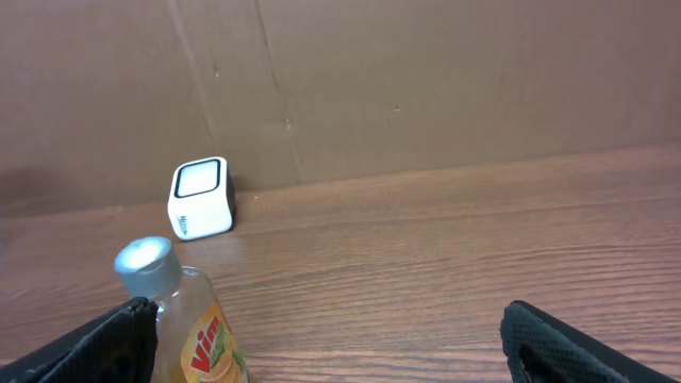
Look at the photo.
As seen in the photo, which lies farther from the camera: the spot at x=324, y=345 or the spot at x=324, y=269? The spot at x=324, y=269.
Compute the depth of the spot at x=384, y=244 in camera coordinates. 17.2 inches.
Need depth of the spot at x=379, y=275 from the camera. 15.2 inches.
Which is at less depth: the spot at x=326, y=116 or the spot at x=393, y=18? The spot at x=393, y=18.
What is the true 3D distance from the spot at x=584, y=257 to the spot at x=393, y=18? 15.9 inches.
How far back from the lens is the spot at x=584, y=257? 13.9 inches.
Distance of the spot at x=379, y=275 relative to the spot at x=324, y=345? 4.1 inches.
